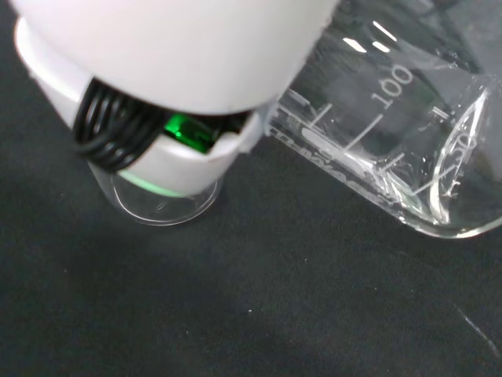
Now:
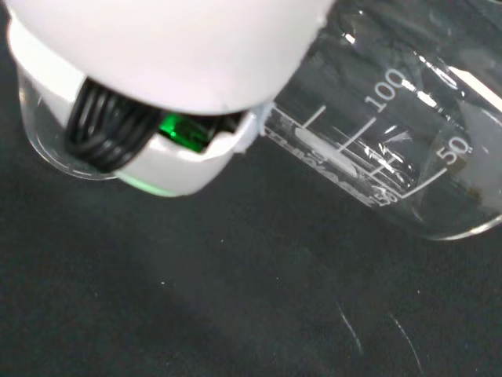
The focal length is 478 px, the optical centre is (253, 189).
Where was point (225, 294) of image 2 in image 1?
[318, 313]
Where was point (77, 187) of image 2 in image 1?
[156, 235]
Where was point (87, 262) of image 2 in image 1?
[174, 302]
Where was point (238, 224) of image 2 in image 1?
[318, 239]
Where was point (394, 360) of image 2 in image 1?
out of view
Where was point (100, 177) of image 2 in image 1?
[175, 222]
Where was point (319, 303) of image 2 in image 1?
[432, 307]
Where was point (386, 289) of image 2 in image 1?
out of view
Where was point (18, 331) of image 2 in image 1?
out of view
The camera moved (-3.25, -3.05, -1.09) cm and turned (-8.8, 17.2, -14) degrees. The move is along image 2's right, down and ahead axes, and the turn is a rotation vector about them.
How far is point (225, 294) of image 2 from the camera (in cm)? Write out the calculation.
Match in image 1: (318, 313)
Lens distortion: small
Without the rotation = (318, 313) rotated by (8.8, -17.2, 14) degrees = (152, 233)
Disparity in x = 152 - 225 = -73 px
Pixels from centre = 152 - 253 = -101 px
Depth = (focal length × move right - pixels from centre × move ahead) / disparity = (478 × (-3.25) - (-101) × (-1.09)) / (-73) = (-1553.5 - 110.09) / (-73) = -1663.59 / (-73) = 22.8 cm
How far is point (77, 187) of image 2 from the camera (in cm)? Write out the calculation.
Match in image 1: (156, 235)
Lens distortion: small
Without the rotation = (156, 235) rotated by (8.8, -17.2, 14) degrees = (-7, 116)
Disparity in x = -7 - 77 = -84 px
Pixels from centre = -7 - 253 = -260 px
Depth = (focal length × move right - pixels from centre × move ahead) / disparity = (478 × (-3.25) - (-260) × (-1.09)) / (-84) = (-1553.5 - 283.4) / (-84) = -1836.9 / (-84) = 21.9 cm
